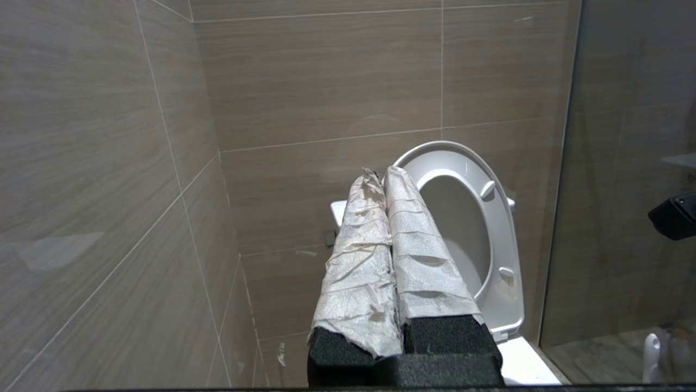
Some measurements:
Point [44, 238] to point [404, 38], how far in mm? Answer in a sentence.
The distance is about 828 mm.
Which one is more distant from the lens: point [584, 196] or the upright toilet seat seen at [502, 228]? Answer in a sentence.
Point [584, 196] is farther.
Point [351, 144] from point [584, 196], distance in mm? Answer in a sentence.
It comes to 741 mm.
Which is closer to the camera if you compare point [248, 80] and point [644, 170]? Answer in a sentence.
That would be point [248, 80].
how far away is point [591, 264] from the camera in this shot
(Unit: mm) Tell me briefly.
Roughly 1142 mm from the viewpoint.
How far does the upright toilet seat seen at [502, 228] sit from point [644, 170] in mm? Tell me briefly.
roughly 634 mm
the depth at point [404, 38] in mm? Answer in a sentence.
The depth is 865 mm.
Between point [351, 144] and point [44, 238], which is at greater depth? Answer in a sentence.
Point [351, 144] is farther.
